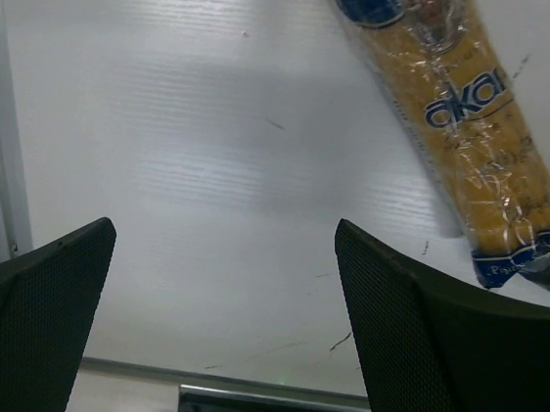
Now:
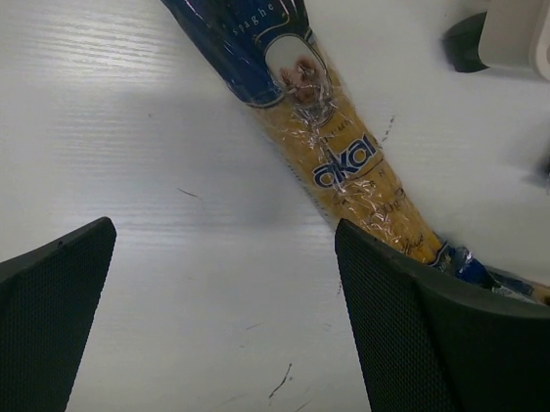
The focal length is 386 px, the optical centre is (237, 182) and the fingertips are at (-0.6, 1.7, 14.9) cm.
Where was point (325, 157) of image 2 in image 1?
[443, 91]
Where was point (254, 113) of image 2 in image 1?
[365, 34]
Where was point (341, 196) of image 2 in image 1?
[454, 138]
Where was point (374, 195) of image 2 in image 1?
[495, 141]
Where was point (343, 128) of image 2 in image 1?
[470, 57]
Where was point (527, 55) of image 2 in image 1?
out of view
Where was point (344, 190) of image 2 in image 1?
[460, 132]
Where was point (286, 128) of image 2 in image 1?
[400, 54]
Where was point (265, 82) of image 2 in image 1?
out of view
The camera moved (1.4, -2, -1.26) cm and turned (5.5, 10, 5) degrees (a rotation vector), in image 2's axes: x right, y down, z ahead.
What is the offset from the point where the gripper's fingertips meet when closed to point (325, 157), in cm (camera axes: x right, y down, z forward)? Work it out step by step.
Same point in image 1: (443, 91)
Lens distortion: small
With the camera's turn undone = (443, 91) rotated by (-5.5, -10, -5) degrees = (354, 121)
Disparity in y = 121 - 157 = -36 px
Pixels from centre = 121 - 182 = -61 px
Depth = (focal length × move down - pixels from centre × move ahead) / disparity = (386 × (-2) - (-61) × (-1.26)) / (-36) = (-772 - 76.86) / (-36) = -848.86 / (-36) = 23.6 cm
Right of the camera = (x - centre x) × depth / focal length = (325 - 237) × 23.6 / 386 = 5.4 cm
Down from the camera = (y - centre y) × depth / focal length = (157 - 182) × 23.6 / 386 = -1.5 cm
Offset = (right, down, depth) - fingertips = (5.4, -1.5, 23.6) - (-0.6, 1.7, 14.9) = (6.0, -3.2, 8.7) cm
Between the fingers? no
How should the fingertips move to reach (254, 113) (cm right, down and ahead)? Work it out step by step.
Same point in image 1: (365, 34)
Lens distortion: small
With the camera's turn undone = (365, 34) rotated by (-5.5, -10, -5) degrees = (280, 73)
Disparity in y = 73 - 113 = -40 px
Pixels from centre = 73 - 182 = -109 px
Depth = (focal length × move down - pixels from centre × move ahead) / disparity = (386 × (-2) - (-109) × (-1.26)) / (-40) = (-772 - 137.34) / (-40) = -909.34 / (-40) = 22.7 cm
Right of the camera = (x - centre x) × depth / focal length = (254 - 237) × 22.7 / 386 = 1.0 cm
Down from the camera = (y - centre y) × depth / focal length = (113 - 182) × 22.7 / 386 = -4.1 cm
Offset = (right, down, depth) - fingertips = (1.0, -4.1, 22.7) - (-0.6, 1.7, 14.9) = (1.6, -5.8, 7.8) cm
Between the fingers? no
